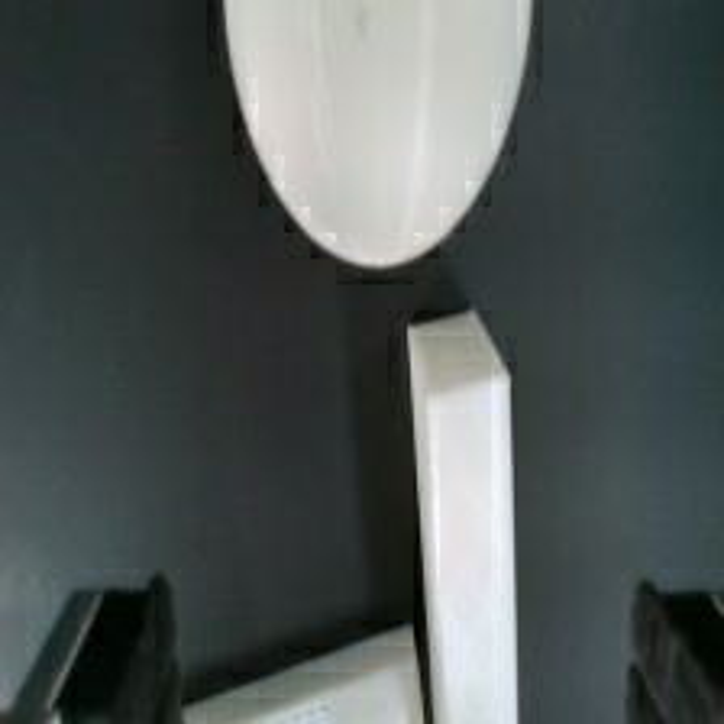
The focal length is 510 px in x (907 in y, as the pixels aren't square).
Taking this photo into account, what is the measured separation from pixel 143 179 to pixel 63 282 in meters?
0.03

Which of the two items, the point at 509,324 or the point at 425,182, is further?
the point at 509,324

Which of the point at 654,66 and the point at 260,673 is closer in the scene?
the point at 654,66

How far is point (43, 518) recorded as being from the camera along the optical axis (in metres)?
0.15

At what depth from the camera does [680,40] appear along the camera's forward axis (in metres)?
0.14

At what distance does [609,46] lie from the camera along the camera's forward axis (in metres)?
0.14

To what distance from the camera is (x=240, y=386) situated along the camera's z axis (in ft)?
0.49

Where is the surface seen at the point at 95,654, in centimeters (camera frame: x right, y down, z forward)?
(-3.7, 2.3, 7.0)

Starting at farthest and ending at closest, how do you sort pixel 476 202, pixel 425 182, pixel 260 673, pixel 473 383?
pixel 260 673
pixel 476 202
pixel 473 383
pixel 425 182

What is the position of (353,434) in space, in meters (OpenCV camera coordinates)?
(-0.004, 0.014, 0.156)

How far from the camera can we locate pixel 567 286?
153 mm

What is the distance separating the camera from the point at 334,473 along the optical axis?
0.519 feet

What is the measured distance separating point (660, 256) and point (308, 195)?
11.3 cm

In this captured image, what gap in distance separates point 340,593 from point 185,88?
0.10 metres

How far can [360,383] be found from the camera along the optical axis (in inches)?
6.03

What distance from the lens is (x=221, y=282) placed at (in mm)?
144

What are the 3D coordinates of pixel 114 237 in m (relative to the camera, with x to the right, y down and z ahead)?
(-0.068, -0.018, 0.139)

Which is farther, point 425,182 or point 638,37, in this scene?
point 638,37

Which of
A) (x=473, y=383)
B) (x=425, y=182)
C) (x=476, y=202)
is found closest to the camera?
(x=425, y=182)

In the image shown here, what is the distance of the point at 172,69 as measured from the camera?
132mm

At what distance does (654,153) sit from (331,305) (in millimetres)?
96

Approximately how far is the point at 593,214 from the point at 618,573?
73 millimetres

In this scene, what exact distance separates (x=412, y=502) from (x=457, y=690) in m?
0.04
